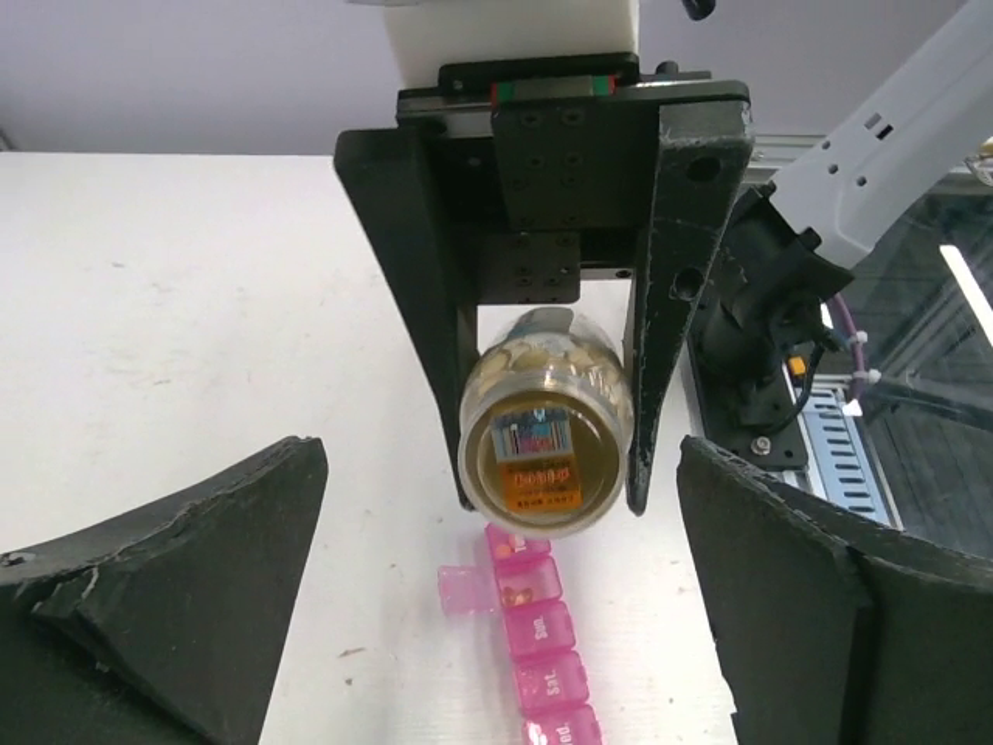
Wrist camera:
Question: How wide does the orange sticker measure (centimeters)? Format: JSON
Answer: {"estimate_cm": 1.8}

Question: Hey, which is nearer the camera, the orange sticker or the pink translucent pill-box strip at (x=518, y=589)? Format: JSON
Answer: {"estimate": "orange sticker"}

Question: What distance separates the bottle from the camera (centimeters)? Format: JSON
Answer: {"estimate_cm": 13.9}

